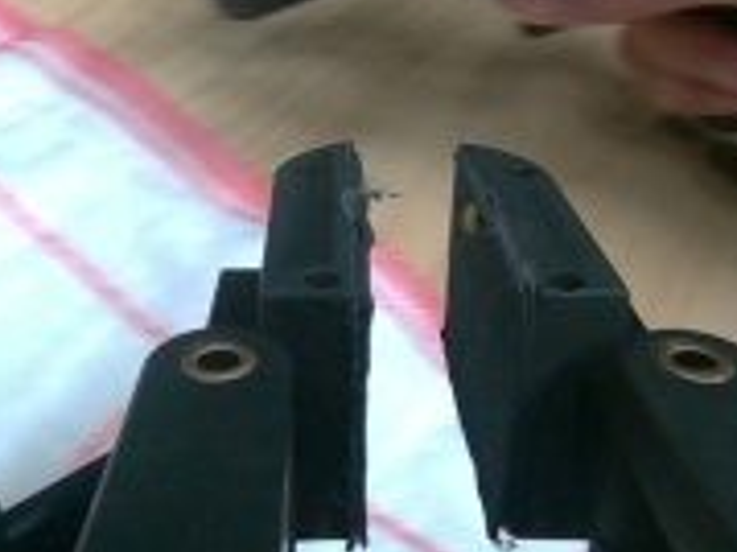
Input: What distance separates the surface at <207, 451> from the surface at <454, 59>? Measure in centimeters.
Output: approx 21.3 centimeters
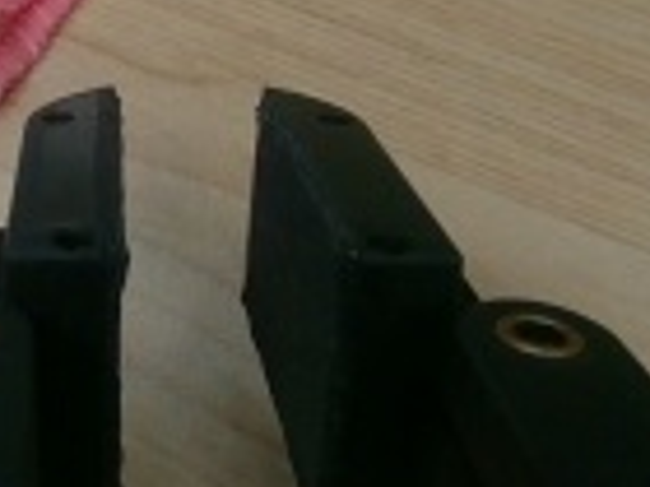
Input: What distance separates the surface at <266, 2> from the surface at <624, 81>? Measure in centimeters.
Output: approx 5.4 centimeters
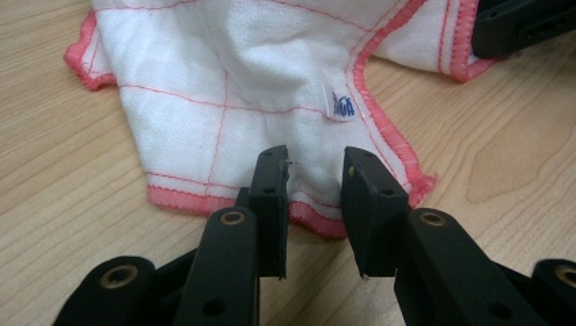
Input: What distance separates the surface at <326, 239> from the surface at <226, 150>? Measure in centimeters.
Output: approx 5.1 centimeters
